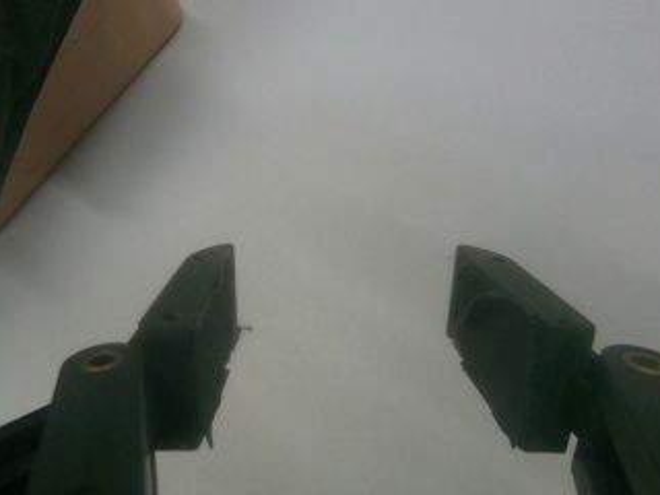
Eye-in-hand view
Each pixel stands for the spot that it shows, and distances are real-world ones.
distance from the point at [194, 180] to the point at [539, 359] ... 25.3 centimeters
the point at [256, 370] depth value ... 22.3 centimeters
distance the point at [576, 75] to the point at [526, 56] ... 3.0 centimeters
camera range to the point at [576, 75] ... 25.7 centimeters
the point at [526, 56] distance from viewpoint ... 27.0 centimeters
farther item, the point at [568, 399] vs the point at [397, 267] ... the point at [397, 267]
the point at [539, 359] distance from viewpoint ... 7.1 centimeters
